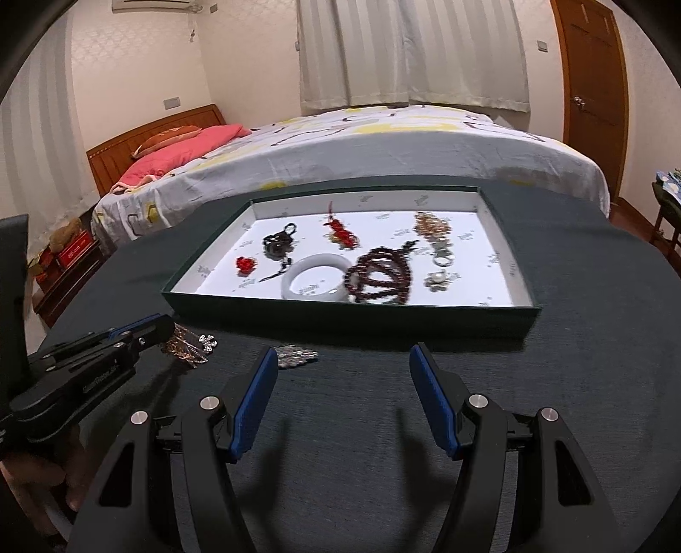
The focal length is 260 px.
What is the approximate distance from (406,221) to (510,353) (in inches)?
7.85

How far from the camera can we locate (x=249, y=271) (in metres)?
0.28

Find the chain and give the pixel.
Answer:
(187, 347)

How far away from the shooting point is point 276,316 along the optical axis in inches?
7.44

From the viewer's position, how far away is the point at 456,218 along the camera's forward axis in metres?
0.29

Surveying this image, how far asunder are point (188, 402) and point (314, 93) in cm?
201.9

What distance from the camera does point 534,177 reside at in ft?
1.36

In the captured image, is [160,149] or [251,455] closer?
[251,455]

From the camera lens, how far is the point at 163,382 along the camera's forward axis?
17.5 cm

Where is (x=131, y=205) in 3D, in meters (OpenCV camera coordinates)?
(-0.869, -0.328, 0.763)

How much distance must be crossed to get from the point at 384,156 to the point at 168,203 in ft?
2.32

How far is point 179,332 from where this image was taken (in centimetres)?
17.5

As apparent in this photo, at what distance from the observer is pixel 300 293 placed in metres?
0.23

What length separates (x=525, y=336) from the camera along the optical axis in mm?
158

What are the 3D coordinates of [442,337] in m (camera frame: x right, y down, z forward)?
(0.067, 0.036, 0.168)

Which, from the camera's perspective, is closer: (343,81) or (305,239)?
(305,239)

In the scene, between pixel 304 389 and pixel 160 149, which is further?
pixel 160 149
